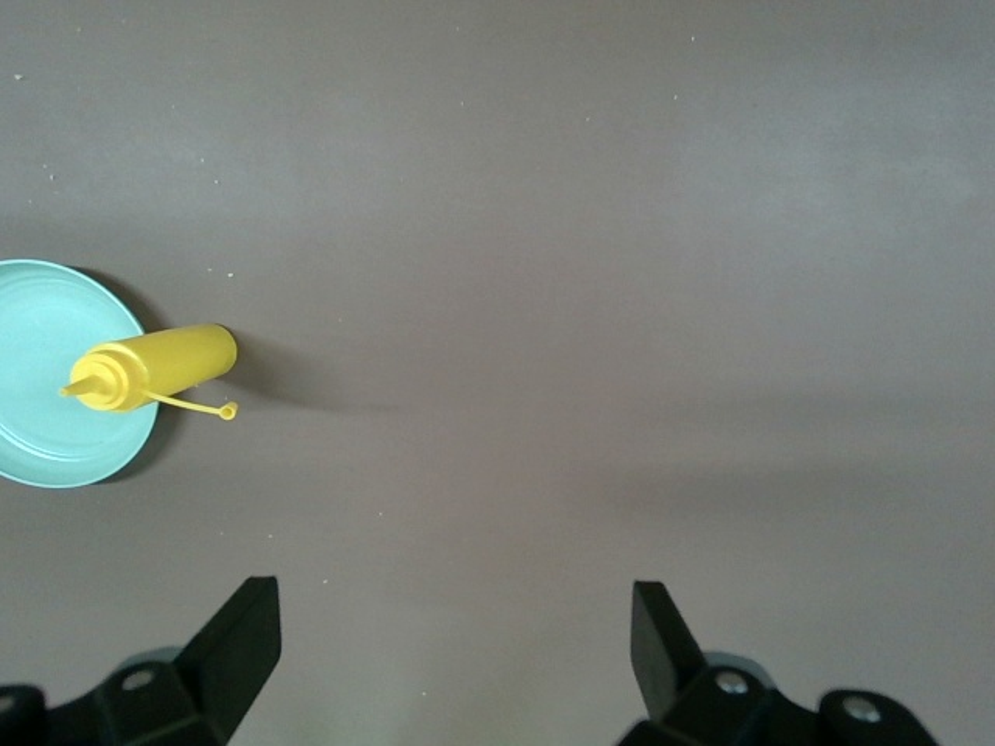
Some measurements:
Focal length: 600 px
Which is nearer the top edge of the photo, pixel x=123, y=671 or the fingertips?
The fingertips.

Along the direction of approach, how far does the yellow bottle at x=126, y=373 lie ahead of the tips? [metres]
0.226

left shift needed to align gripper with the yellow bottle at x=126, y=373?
Yes.

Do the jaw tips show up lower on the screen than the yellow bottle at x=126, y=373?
Yes.

